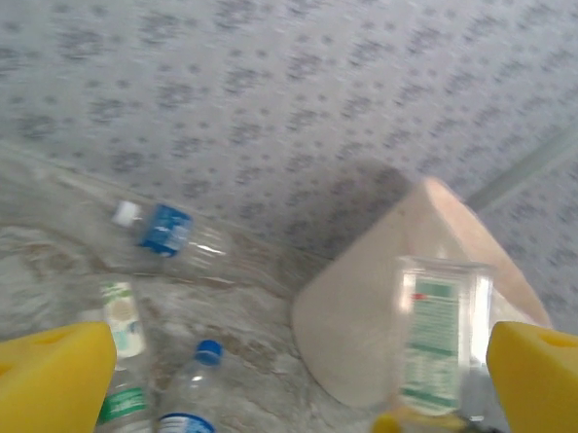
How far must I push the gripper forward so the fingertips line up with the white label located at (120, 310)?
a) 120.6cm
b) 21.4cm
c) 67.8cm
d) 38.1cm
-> b
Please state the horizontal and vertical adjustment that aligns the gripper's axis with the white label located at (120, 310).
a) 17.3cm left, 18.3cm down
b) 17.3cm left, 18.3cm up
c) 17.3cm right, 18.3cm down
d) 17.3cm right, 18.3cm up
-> a
